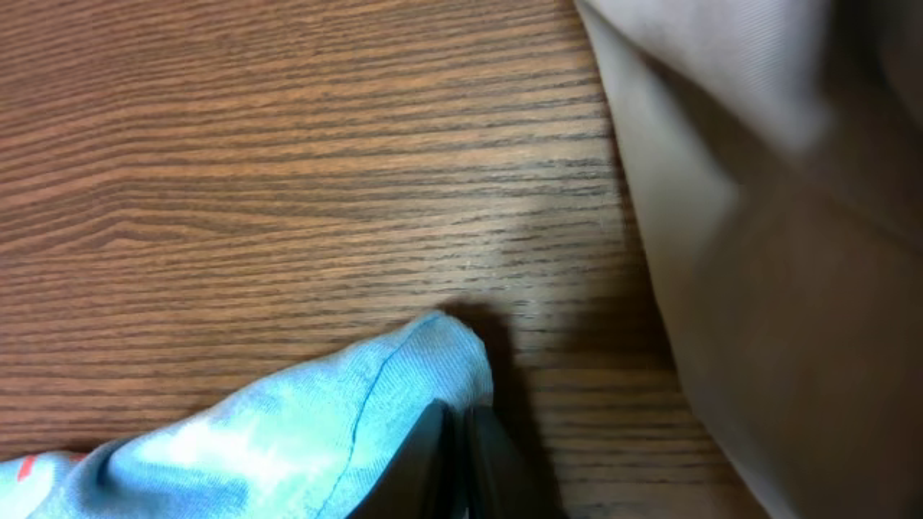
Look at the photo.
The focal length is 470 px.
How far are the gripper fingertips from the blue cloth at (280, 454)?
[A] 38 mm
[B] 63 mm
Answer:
B
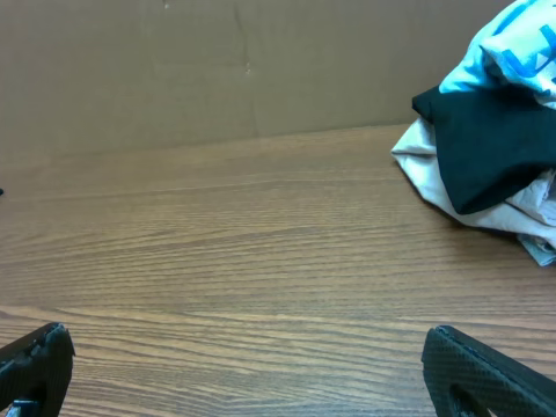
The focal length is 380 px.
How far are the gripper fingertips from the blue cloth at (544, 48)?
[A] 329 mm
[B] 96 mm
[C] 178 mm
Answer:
A
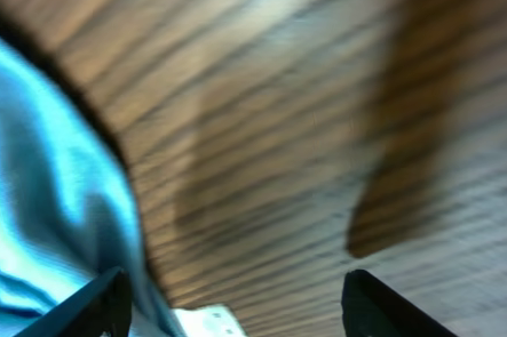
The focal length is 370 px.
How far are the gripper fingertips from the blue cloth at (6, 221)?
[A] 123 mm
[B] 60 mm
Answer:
B
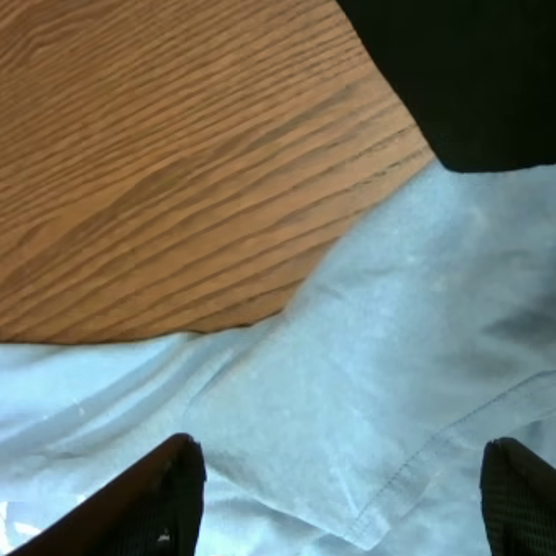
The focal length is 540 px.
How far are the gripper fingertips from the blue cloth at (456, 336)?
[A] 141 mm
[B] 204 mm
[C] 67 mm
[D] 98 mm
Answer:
A
